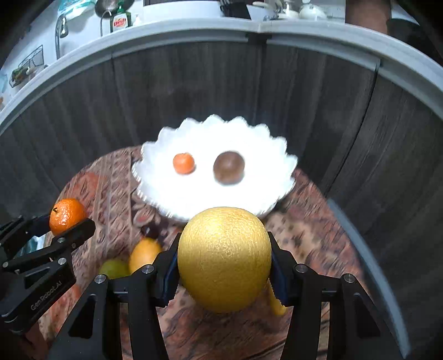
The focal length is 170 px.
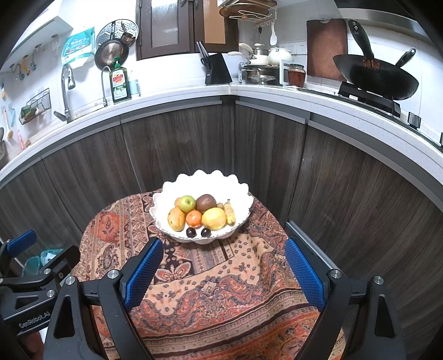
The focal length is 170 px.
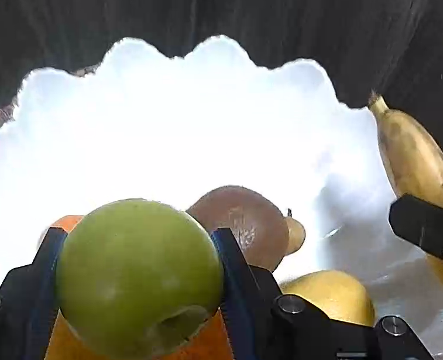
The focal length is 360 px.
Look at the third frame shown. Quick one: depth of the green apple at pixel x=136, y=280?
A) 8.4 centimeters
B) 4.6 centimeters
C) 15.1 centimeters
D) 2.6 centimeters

A

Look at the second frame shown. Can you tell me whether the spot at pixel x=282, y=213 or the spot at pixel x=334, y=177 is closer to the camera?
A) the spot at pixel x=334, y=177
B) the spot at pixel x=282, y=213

A

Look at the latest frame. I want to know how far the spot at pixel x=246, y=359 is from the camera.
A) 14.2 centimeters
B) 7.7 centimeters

B

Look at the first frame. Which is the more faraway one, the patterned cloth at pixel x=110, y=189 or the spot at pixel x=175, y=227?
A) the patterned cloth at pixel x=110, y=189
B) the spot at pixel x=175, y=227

A

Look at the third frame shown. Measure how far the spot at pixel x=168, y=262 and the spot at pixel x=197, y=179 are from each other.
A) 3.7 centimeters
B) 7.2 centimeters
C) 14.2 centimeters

C

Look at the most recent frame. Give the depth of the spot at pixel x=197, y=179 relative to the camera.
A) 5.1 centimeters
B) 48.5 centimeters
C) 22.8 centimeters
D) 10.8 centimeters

C

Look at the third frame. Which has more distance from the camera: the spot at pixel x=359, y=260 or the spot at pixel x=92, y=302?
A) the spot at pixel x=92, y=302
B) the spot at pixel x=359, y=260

B

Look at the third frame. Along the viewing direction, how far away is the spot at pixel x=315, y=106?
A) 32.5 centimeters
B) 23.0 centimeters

B

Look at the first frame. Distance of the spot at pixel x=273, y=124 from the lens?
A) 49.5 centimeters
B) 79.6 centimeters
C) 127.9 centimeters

A

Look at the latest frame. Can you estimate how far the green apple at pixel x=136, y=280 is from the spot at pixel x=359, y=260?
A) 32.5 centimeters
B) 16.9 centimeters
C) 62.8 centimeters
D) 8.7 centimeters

B

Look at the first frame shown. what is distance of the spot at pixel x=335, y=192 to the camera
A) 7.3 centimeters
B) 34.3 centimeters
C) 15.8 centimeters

B

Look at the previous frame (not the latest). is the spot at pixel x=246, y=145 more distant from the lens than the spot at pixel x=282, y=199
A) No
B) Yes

B

